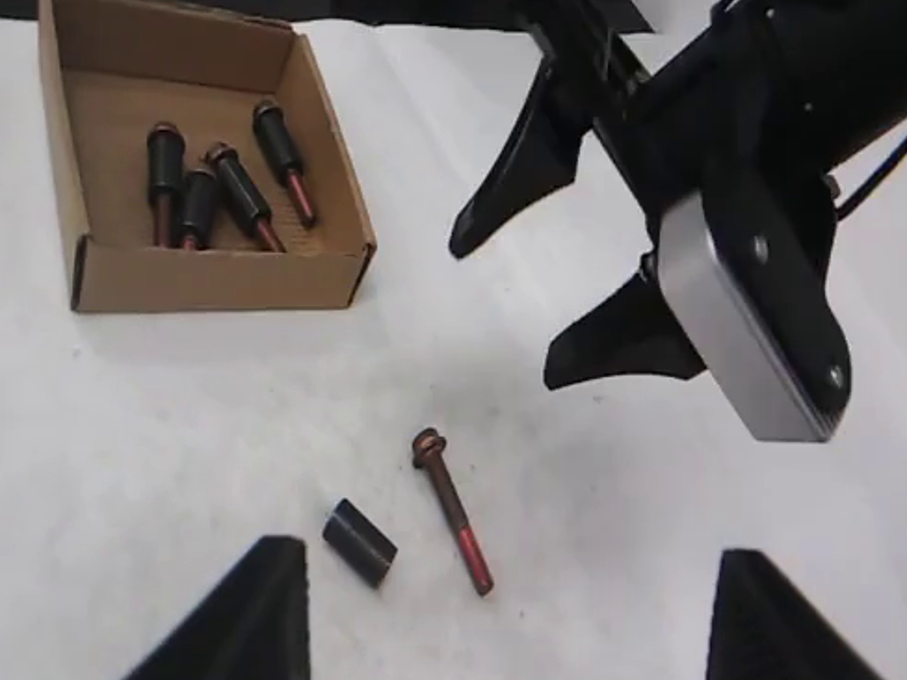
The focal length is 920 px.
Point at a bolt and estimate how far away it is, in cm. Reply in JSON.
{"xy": [432, 443], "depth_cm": 39.9}
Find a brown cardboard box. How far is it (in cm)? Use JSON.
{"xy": [129, 62], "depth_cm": 47.4}
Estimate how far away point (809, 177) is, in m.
0.26
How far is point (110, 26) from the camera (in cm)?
45.6
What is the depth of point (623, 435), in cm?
48.0
